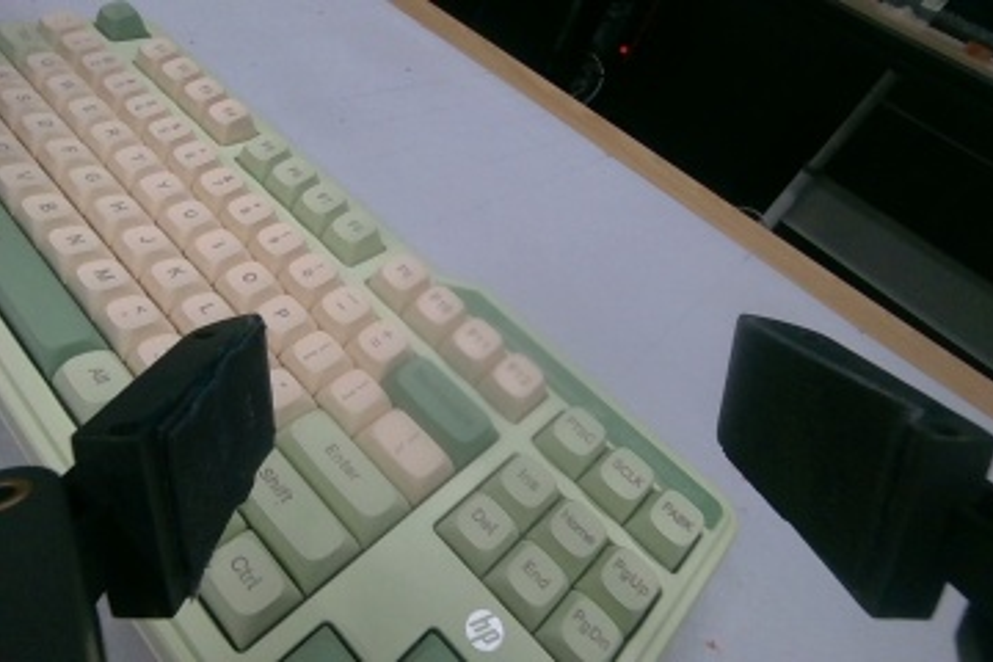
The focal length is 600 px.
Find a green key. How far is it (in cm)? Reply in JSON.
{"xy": [423, 393], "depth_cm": 18.9}
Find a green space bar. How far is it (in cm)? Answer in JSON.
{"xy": [37, 307], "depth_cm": 17.6}
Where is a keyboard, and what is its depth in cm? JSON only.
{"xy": [475, 522], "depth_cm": 16.7}
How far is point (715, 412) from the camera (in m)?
0.278
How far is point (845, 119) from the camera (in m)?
1.362
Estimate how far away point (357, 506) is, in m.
0.161
